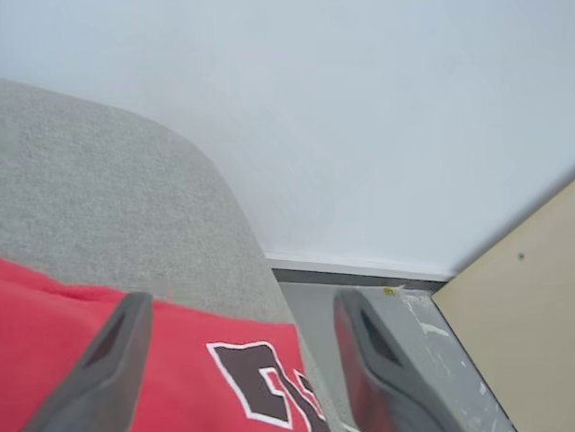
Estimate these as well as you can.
> distance from camera to the spot at column 414, row 427?
7.1 cm
> Tell me how much more distant the spot at column 202, row 142 is than the spot at column 54, row 113.
24.0 cm
> farther from camera: the spot at column 118, row 93 than the spot at column 569, row 103?
nope
> Looking at this photo, is the spot at column 152, row 180 farther from the camera than the spot at column 329, row 7?
nope
